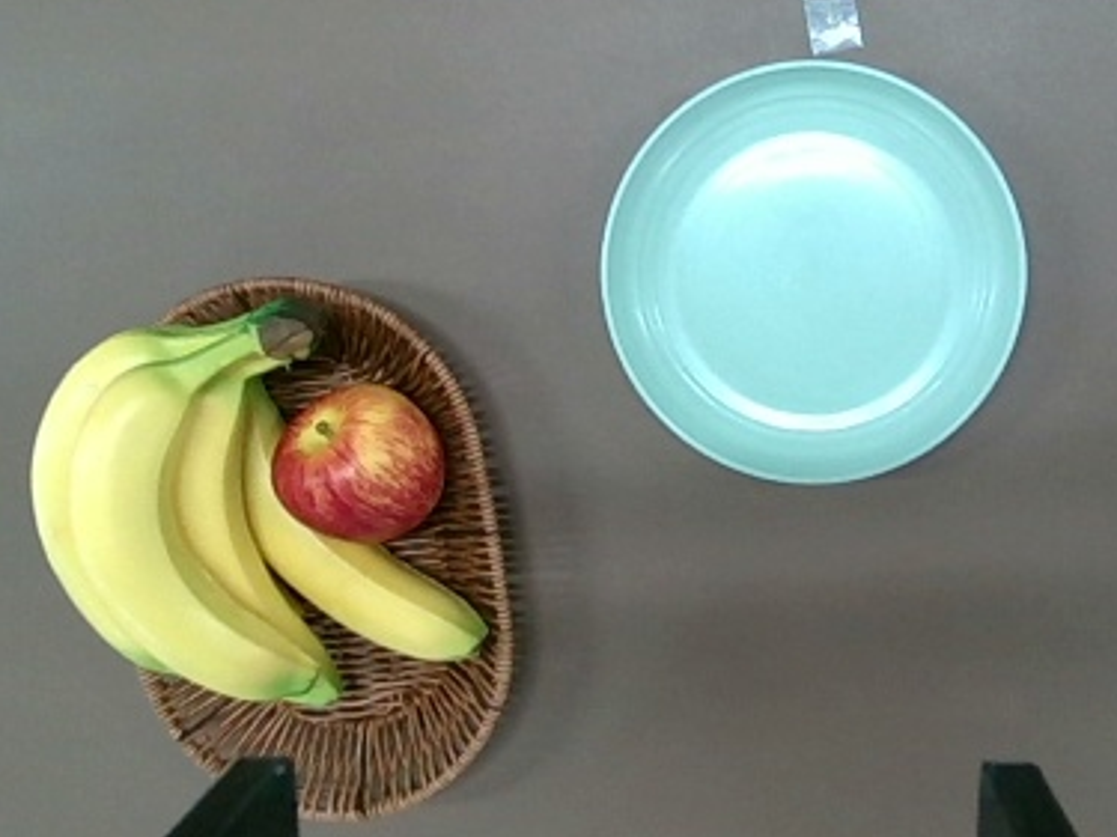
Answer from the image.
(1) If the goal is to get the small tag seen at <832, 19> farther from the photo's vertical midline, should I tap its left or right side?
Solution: left
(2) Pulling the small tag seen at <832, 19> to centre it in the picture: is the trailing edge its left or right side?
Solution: right
